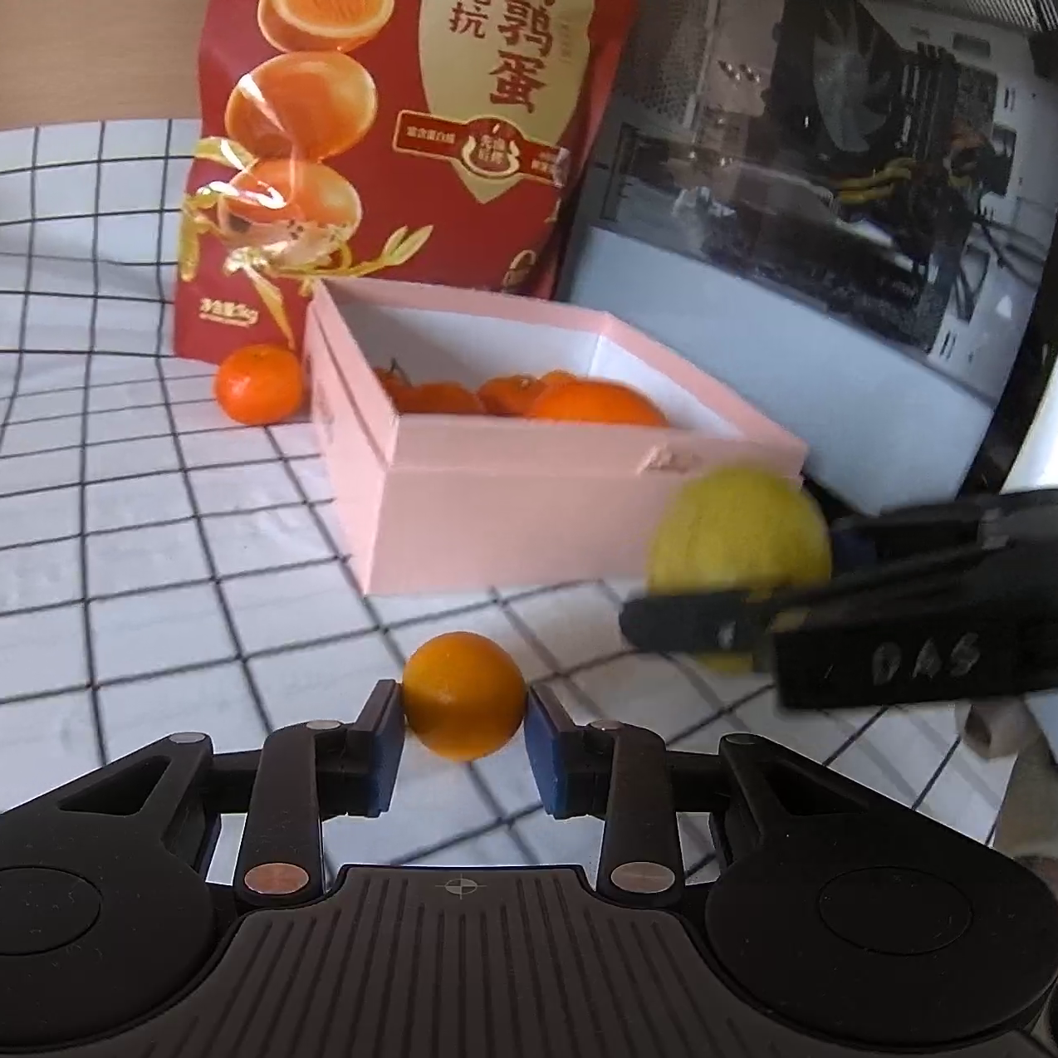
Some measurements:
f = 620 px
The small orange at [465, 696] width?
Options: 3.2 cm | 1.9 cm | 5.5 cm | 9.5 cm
3.2 cm
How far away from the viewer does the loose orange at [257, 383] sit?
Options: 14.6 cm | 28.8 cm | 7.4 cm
28.8 cm
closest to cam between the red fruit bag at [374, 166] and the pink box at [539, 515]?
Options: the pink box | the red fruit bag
the pink box
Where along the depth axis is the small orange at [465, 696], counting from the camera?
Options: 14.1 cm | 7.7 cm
14.1 cm
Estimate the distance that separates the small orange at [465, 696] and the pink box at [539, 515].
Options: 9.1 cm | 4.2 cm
9.1 cm
